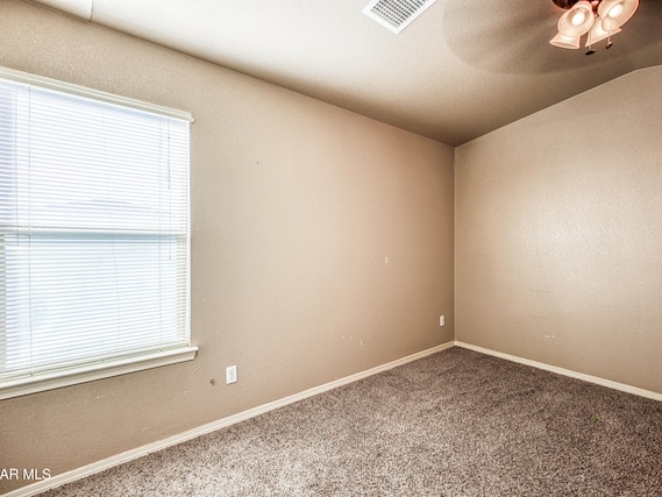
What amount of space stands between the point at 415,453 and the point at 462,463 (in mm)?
257

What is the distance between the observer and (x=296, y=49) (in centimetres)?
197

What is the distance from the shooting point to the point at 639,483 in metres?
1.53

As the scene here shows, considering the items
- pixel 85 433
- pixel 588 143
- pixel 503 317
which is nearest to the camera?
pixel 85 433

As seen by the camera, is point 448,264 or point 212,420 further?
point 448,264

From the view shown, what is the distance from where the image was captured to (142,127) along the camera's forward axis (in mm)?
1886

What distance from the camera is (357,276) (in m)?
2.86

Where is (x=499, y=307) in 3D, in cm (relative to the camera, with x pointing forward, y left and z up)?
(337, -188, -66)

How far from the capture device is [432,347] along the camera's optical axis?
356cm

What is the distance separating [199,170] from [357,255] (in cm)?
149

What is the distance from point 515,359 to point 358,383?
69.9 inches

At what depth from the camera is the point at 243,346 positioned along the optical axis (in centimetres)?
223

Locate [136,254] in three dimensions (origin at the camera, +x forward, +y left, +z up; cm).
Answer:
(188, 114, -4)

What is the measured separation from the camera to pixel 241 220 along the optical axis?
2219 mm

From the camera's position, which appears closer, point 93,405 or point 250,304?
point 93,405

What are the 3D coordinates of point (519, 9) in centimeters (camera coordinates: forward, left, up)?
(169, -106, 133)

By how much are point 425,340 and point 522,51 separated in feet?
9.14

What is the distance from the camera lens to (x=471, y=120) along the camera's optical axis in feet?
10.1

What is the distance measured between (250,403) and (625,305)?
3.13 meters

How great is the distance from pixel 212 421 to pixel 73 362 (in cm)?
89

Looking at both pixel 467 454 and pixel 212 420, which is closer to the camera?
pixel 467 454

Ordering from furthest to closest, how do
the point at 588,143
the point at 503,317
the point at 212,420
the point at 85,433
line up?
the point at 503,317
the point at 588,143
the point at 212,420
the point at 85,433

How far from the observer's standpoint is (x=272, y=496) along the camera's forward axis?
1.53 m
